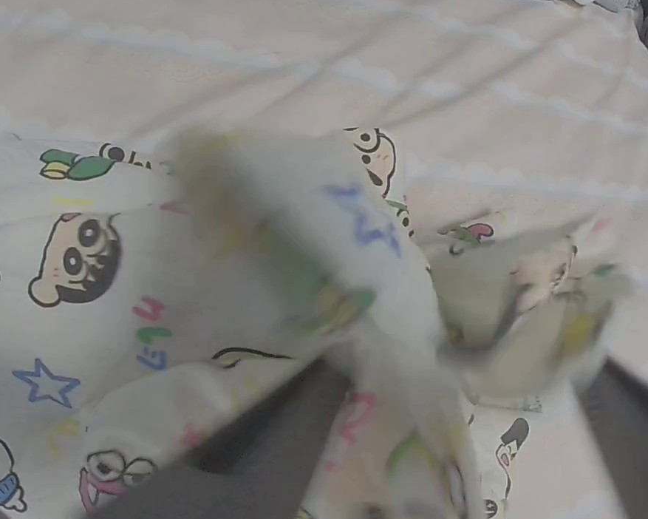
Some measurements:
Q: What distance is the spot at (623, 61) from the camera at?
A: 30.3 cm
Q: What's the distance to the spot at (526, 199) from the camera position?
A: 24.3 cm
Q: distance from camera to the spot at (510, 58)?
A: 26.7 cm
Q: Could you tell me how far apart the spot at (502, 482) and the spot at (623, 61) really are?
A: 43.7 cm
